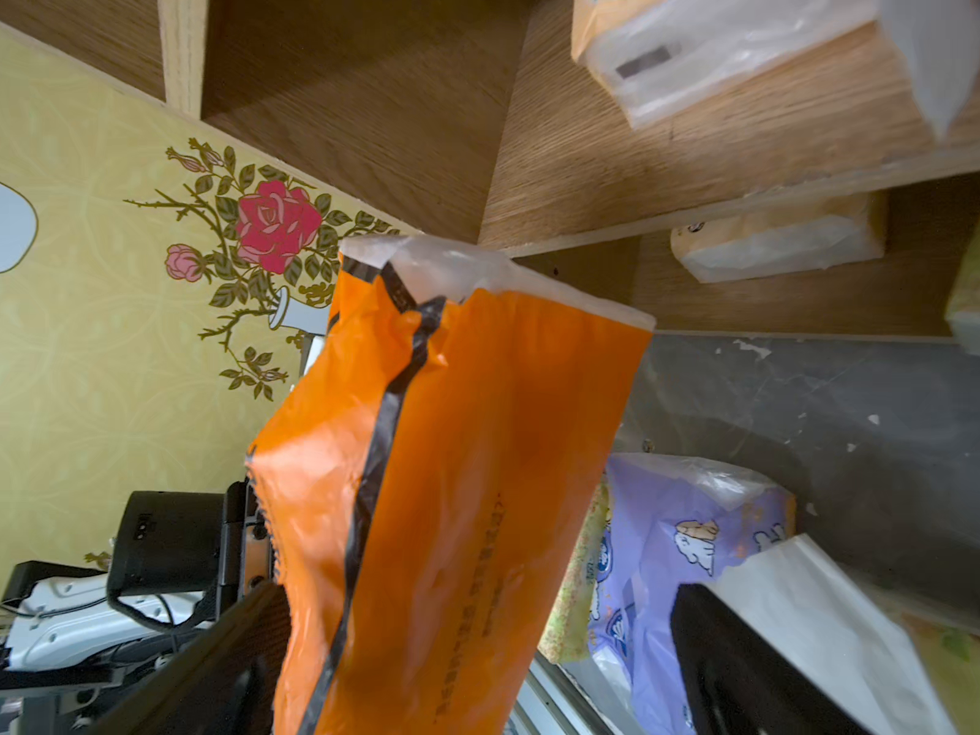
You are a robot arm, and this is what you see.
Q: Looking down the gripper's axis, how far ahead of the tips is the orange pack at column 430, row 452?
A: 0.2 in
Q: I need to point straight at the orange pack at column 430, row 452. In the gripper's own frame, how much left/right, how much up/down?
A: 0.4 in left and 1.4 in up
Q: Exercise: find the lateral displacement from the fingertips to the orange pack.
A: 0.4 in left
